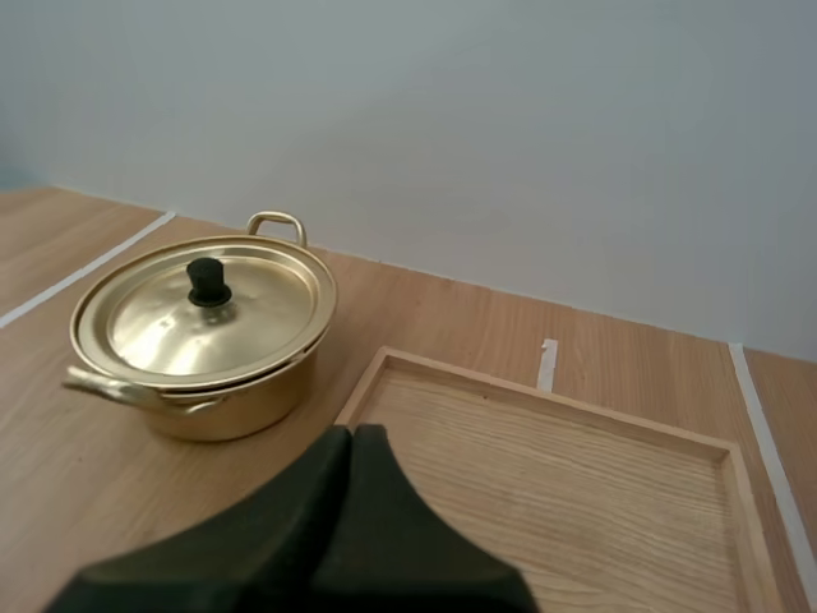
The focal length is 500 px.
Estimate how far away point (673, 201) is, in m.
0.40
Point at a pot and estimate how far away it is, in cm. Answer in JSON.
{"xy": [199, 335], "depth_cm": 31.0}
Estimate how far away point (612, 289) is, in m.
0.46
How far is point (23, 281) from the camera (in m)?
0.46
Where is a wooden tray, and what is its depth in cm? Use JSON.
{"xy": [622, 514], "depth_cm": 30.1}
